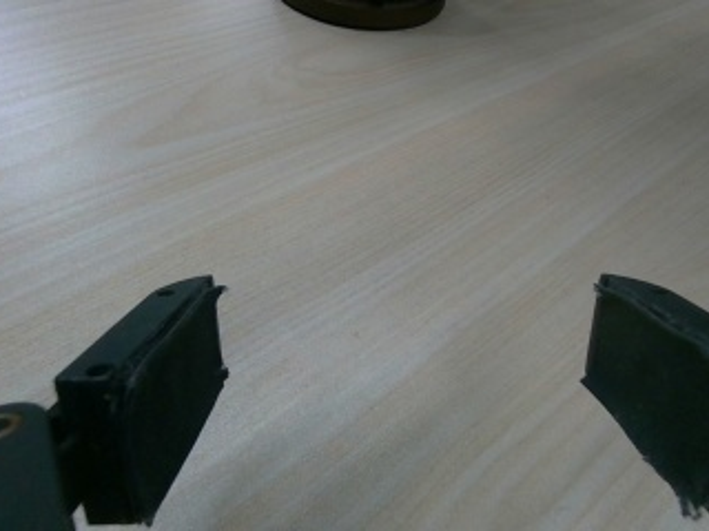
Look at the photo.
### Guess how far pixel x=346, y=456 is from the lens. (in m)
0.119 m

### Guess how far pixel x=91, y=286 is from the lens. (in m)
0.141 m

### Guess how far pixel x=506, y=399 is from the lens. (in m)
0.133 m

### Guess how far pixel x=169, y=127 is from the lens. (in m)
0.190 m

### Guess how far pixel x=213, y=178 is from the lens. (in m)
0.175 m

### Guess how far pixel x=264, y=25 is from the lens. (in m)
0.249 m

